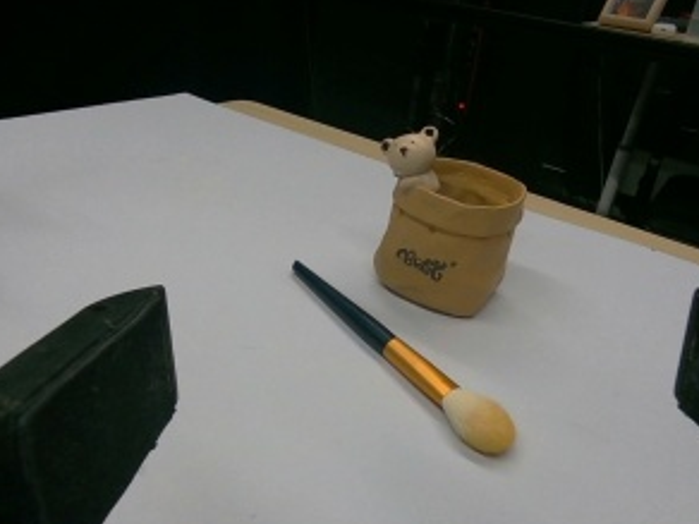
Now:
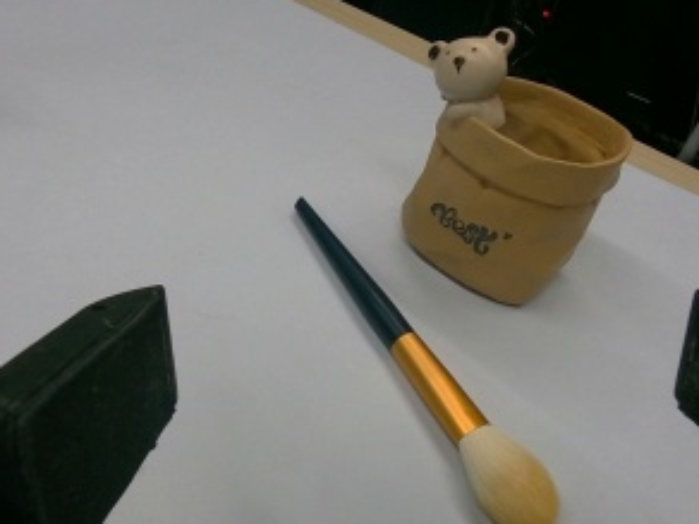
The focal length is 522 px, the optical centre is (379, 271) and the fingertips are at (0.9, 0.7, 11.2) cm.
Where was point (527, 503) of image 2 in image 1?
[493, 427]
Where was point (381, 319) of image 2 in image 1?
[371, 333]
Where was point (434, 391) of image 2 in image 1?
[418, 372]
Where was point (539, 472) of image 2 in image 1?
[499, 409]
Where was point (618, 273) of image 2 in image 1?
[540, 289]
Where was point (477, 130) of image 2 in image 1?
[422, 193]
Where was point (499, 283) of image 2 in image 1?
[453, 301]
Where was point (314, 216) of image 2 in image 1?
[309, 272]
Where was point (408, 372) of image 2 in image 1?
[396, 364]
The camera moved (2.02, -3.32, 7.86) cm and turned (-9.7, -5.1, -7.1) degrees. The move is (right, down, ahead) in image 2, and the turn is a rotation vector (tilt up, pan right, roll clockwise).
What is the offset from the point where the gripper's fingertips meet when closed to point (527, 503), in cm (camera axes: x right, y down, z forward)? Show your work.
Same point in image 1: (493, 427)
Lens distortion: small
Corrected for the turn = (493, 427) rotated by (9.7, 5.1, 7.1) degrees = (523, 352)
Disparity in y = 352 - 503 = -151 px
Pixels from centre = 352 - 271 = 81 px
Depth = (focal length × move down - pixels from centre × move ahead) / disparity = (522 × (-3.32) - 81 × 7.86) / (-151) = (-1733.04 - 636.66) / (-151) = -2369.7 / (-151) = 15.7 cm
Right of the camera = (x - centre x) × depth / focal length = (527 - 379) × 15.7 / 522 = 4.5 cm
Down from the camera = (y - centre y) × depth / focal length = (503 - 271) × 15.7 / 522 = 7.0 cm
From the fingertips = (right, down, depth) - fingertips = (4.5, 7.0, 15.7) - (0.9, 0.7, 11.2) = (3.6, 6.3, 4.5) cm
Is that point where the fingertips would close? no
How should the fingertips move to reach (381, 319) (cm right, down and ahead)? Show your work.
Same point in image 1: (371, 333)
Lens distortion: small
Corrected for the turn = (371, 333) rotated by (9.7, 5.1, 7.1) degrees = (415, 246)
Disparity in y = 246 - 319 = -73 px
Pixels from centre = 246 - 271 = -25 px
Depth = (focal length × move down - pixels from centre × move ahead) / disparity = (522 × (-3.32) - (-25) × 7.86) / (-73) = (-1733.04 - (-196.5)) / (-73) = -1536.54 / (-73) = 21.0 cm
Right of the camera = (x - centre x) × depth / focal length = (381 - 379) × 21.0 / 522 = 0.1 cm
Down from the camera = (y - centre y) × depth / focal length = (319 - 271) × 21.0 / 522 = 1.9 cm
From the fingertips = (right, down, depth) - fingertips = (0.1, 1.9, 21.0) - (0.9, 0.7, 11.2) = (-0.8, 1.2, 9.8) cm
Is that point where the fingertips would close? no
